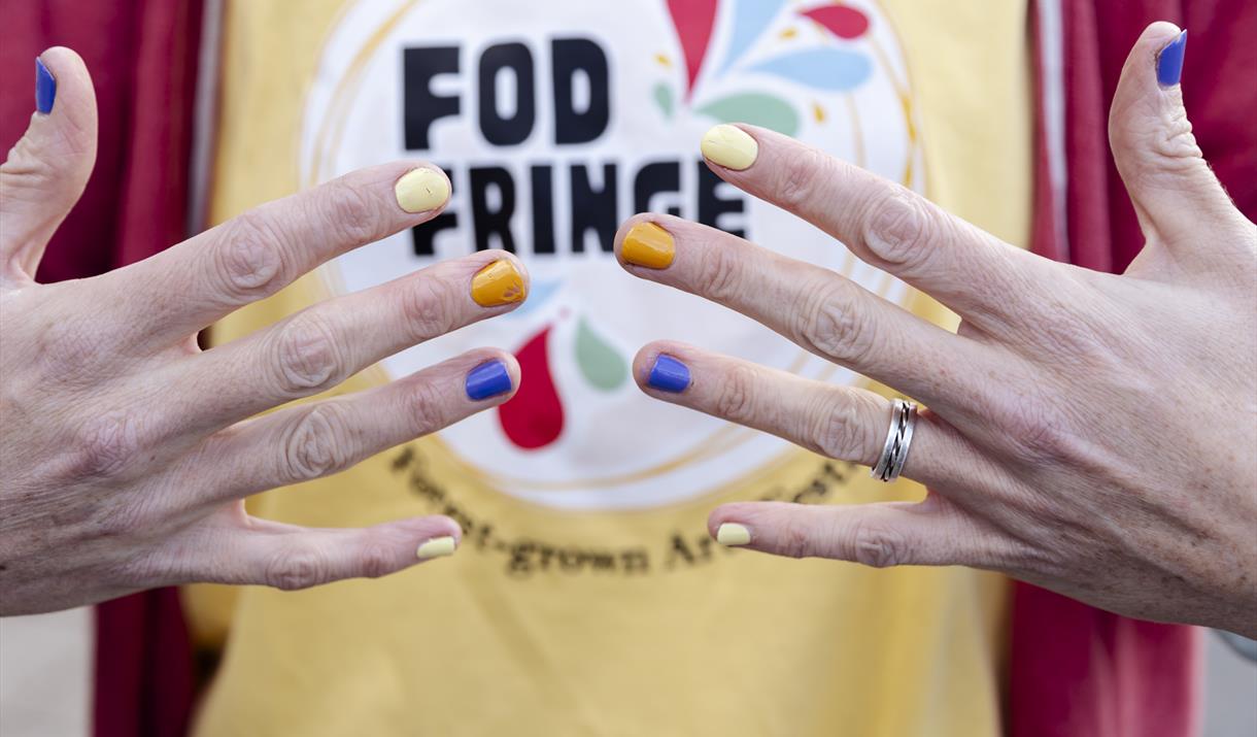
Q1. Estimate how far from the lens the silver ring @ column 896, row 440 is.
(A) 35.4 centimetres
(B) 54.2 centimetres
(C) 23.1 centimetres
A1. A

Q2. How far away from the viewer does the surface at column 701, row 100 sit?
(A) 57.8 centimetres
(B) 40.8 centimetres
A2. B

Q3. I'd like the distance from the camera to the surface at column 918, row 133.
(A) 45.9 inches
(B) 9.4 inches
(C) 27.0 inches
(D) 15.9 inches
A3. D

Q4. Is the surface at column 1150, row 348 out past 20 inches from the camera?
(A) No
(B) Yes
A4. A

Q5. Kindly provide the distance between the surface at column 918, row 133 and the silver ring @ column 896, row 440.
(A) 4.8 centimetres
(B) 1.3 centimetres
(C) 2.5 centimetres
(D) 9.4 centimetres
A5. D

